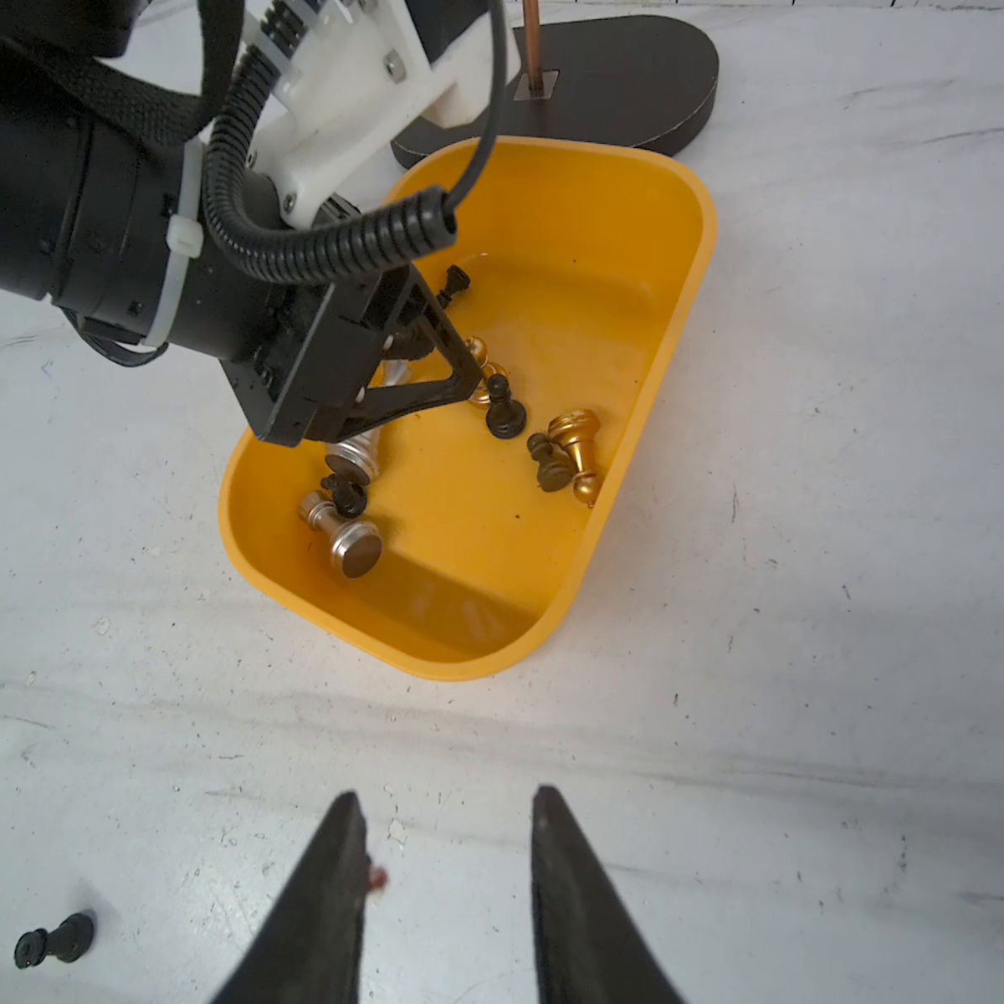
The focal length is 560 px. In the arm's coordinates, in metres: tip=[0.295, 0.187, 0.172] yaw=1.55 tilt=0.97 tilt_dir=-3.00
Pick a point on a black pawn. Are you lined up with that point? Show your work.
Black pawn: at (505, 412)
Spot straight below the gripper: (531, 821)
Offset right in the picture ≈ -0.001 m
Offset up in the picture ≈ 0.174 m
Picture right, in the arm's axes = (cos(yaw), sin(yaw)) = (cos(1.55), sin(1.55)) = (0.021, 1.000)
Picture up, in the arm's axes = (-sin(yaw), cos(yaw)) = (-1.000, 0.021)
Move = offset right * picture right + offset up * picture up = -0.001 * (0.021, 1.000) + 0.174 * (-1.000, 0.021) = (-0.174, 0.003) m
Target = tip + move = (0.295, 0.187) + (-0.174, 0.003) = (0.121, 0.190) m
Length of the move = sqrt((-0.174)^2 + 0.003^2) = 0.174 m
Lined up (within 0.02 m)? 0.174 >= 0.02, so no
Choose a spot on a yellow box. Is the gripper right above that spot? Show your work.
Yellow box: at (584, 248)
Spot straight below the gripper: (531, 821)
Offset right in the picture ≈ 0.048 m
Offset up in the picture ≈ 0.262 m
Picture right, in the arm's axes = (cos(yaw), sin(yaw)) = (cos(1.55), sin(1.55)) = (0.021, 1.000)
Picture up, in the arm's axes = (-sin(yaw), cos(yaw)) = (-1.000, 0.021)
Move = offset right * picture right + offset up * picture up = 0.048 * (0.021, 1.000) + 0.262 * (-1.000, 0.021) = (-0.261, 0.054) m
Target = tip + move = (0.295, 0.187) + (-0.261, 0.054) = (0.034, 0.241) m
Length of the move = sqrt((-0.261)^2 + 0.054^2) = 0.267 m
Lined up (within 0.02 m)? 0.267 >= 0.02, so no
